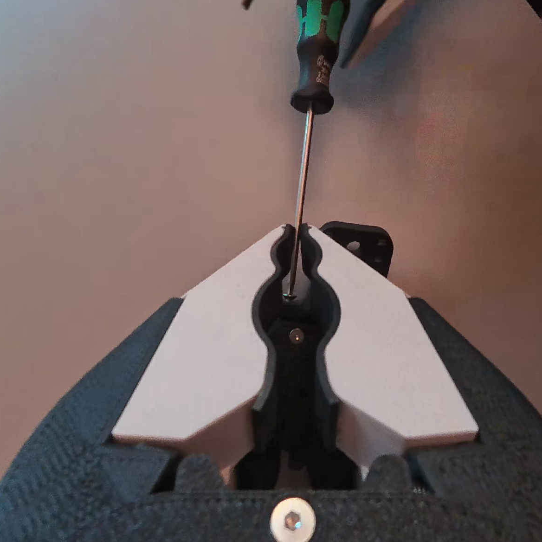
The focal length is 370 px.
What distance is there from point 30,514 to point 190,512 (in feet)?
0.080

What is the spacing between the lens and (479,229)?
0.175 m

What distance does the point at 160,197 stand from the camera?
0.621 feet

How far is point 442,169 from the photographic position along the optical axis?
18.3cm

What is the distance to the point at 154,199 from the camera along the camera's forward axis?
0.189m

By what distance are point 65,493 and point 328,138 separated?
0.178 metres

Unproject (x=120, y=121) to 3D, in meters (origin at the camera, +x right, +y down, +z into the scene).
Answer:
(-0.077, -0.079, 0.201)

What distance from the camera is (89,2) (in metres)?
0.222

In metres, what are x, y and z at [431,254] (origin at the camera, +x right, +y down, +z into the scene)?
(0.078, -0.009, 0.173)

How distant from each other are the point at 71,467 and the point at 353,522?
4.5 cm

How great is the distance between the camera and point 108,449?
0.065 metres

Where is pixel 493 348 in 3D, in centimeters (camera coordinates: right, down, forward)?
(10.1, 3.5, 16.1)

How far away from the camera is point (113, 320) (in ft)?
0.577

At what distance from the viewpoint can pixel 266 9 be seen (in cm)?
21.4

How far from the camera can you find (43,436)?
0.223ft
